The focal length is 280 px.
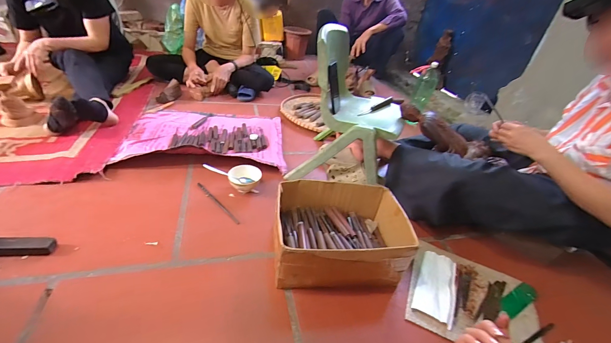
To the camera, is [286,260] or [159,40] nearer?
[286,260]

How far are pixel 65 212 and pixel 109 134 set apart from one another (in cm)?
45.1

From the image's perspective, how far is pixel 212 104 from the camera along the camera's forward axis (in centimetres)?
153.5

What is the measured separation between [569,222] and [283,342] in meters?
0.81

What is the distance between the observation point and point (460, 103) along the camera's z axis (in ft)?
5.84

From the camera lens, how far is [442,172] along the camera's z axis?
2.763ft

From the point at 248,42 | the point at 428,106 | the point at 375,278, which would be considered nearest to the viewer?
the point at 375,278

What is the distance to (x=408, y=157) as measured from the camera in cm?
92.7

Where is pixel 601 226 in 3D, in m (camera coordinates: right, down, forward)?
(0.747, 0.138, 0.717)

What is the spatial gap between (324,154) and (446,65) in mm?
1676

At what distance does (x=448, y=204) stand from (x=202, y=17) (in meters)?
1.72

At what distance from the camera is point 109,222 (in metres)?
0.79

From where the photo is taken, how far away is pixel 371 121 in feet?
3.25

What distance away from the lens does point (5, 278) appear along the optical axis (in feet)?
2.03

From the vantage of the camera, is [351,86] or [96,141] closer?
[96,141]

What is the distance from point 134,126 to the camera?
1.21 m

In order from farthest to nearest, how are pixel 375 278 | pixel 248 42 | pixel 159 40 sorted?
pixel 159 40, pixel 248 42, pixel 375 278

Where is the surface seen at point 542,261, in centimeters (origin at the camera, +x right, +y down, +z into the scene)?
(73.8, 28.0, 88.2)

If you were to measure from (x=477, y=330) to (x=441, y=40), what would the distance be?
7.231 ft

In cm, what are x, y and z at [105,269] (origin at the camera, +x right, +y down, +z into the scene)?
(-47.1, 23.2, 66.8)

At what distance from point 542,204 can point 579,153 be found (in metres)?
0.17

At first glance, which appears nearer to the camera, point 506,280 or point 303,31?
point 506,280

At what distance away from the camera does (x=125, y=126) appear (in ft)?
3.95
